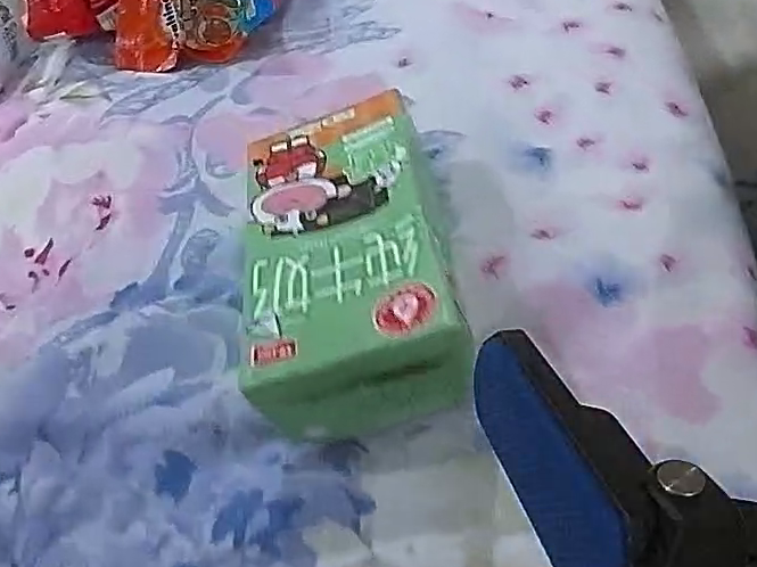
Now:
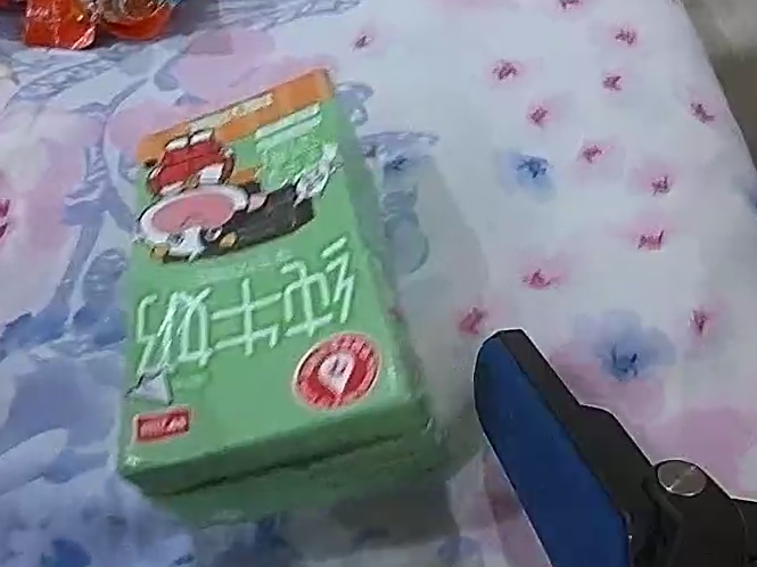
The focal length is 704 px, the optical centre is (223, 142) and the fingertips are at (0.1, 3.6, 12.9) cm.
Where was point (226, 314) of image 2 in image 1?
[322, 272]
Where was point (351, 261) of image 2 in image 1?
[416, 232]
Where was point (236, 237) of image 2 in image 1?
[328, 217]
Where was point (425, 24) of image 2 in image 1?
[454, 46]
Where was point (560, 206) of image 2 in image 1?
[560, 183]
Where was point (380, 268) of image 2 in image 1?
[437, 237]
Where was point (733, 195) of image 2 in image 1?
[699, 171]
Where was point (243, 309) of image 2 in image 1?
[334, 268]
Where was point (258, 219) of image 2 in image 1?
[346, 203]
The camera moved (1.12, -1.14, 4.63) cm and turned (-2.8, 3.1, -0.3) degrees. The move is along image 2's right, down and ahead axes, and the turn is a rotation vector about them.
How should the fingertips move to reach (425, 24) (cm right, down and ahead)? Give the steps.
Match in image 1: (454, 46)
Lens distortion: too large to triangulate
Depth by eye ≈ 20.1 cm
Right of the camera ≈ 6.0 cm
Down from the camera ≈ -3.5 cm
Offset = (right, down, depth) − fingertips = (6.0, -3.5, 20.1) − (0.1, 3.6, 12.9) = (5.9, -7.1, 7.2) cm
Would the fingertips close on that exact spot? no
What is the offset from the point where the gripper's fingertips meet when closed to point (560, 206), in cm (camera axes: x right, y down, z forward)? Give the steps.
Match in image 1: (560, 183)
Lens distortion: noticeable, but triangulation still works here
Without the rotation = (560, 183) rotated by (2.8, -3.1, 0.3) degrees = (514, 150)
Shift in y = 150 − 206 = -56 px
Pixels from centre = 150 − 142 = 8 px
Depth = (focal length × move down − pixels from centre × move ahead) / shift = (704 × (-1.14) − 8 × 4.63) / (-56) = (-802.56 − 37.04) / (-56) = -839.6 / (-56) = 15.0 cm
Right of the camera ≈ 7.8 cm
Down from the camera ≈ 1.5 cm
Offset = (right, down, depth) − fingertips = (7.8, 1.5, 15.0) − (0.1, 3.6, 12.9) = (7.7, -2.1, 2.1) cm
Would the fingertips close on that exact spot? no
